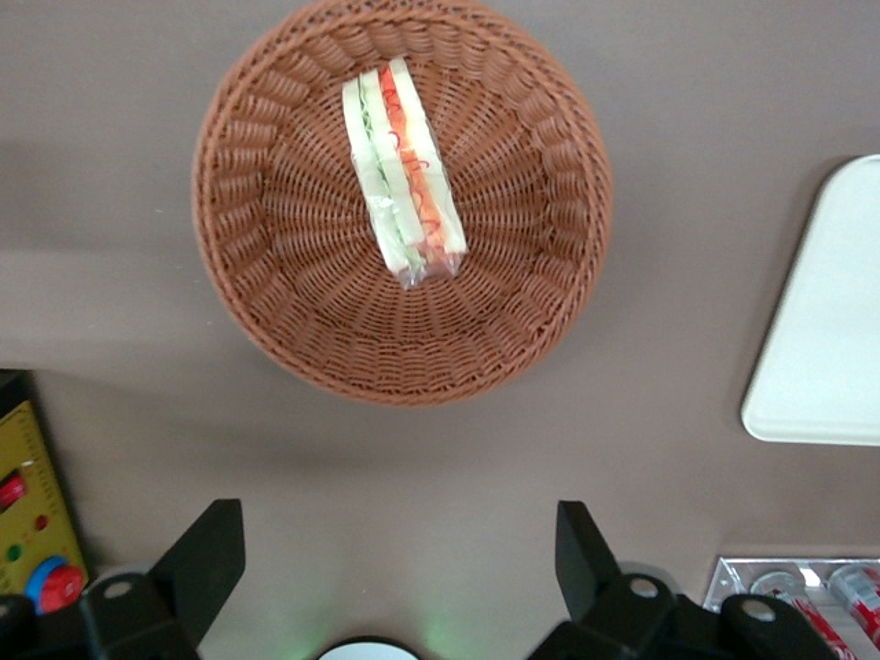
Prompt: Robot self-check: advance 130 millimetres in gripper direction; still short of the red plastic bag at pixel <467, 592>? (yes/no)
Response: I can't tell, because I don't see any red plastic bag.

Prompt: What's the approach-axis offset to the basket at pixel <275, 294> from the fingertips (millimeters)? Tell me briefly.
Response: Roughly 276 millimetres.

